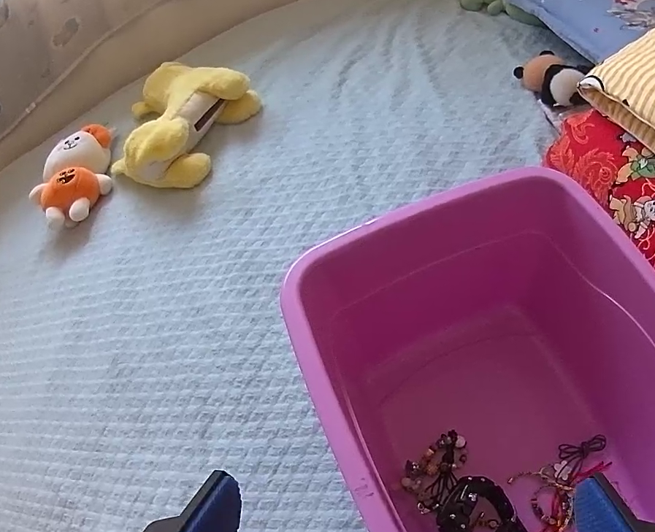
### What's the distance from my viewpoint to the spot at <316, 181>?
0.617 metres

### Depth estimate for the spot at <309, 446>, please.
0.419 metres

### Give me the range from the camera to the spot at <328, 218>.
0.575 metres

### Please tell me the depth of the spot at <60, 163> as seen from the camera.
0.671 metres

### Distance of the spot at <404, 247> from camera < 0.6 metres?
yes

